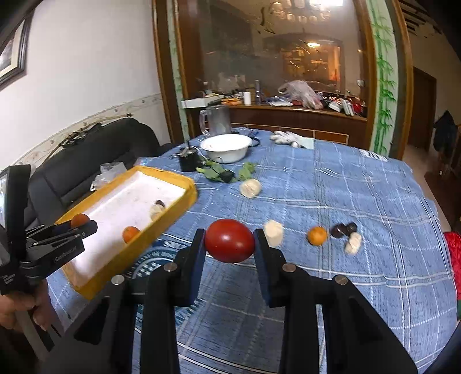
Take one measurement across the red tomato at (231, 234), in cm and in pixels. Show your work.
Physical size ≈ 2.8 cm
Edges: (226, 262), (234, 219)
Size in the image = √((234 - 226)² + (262 - 219)²) = 44 px
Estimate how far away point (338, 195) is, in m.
0.34
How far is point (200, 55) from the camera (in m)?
1.10
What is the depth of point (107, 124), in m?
1.02
